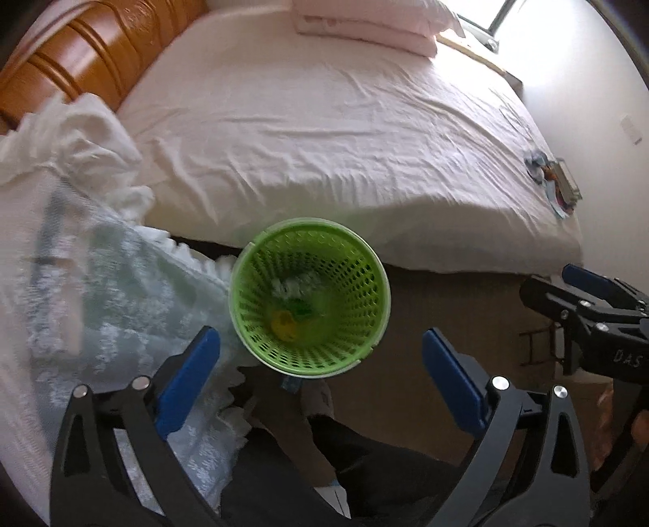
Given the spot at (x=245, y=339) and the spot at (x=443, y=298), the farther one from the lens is the spot at (x=443, y=298).
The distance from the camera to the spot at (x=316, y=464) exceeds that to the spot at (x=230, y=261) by 247 mm.
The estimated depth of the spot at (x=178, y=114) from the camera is 506 mm.
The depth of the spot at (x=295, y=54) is 646 mm.
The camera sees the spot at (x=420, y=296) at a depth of 1008 mm.
